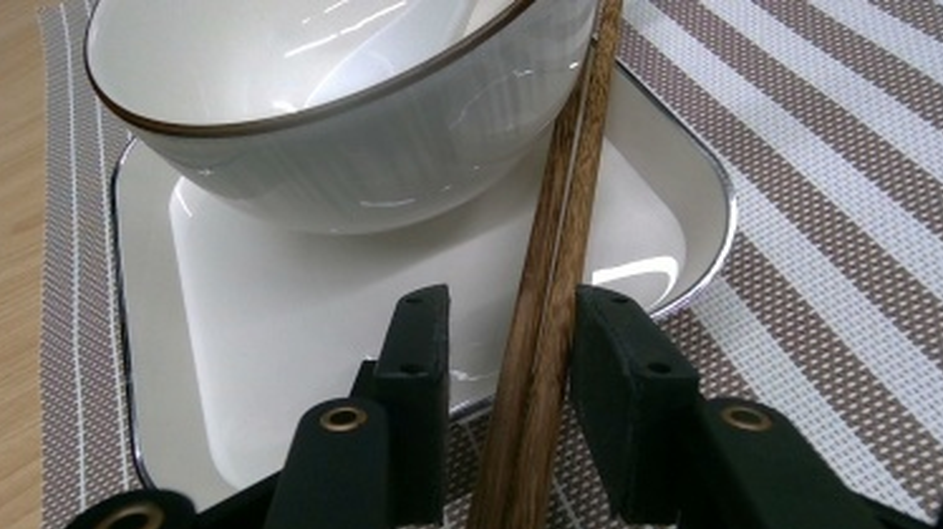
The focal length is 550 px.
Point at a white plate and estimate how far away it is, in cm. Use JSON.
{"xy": [260, 303], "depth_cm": 16.1}
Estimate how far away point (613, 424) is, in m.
0.079
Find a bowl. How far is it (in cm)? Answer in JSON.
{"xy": [341, 112], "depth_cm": 8.8}
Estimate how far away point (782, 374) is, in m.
0.120
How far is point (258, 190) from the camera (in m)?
0.106
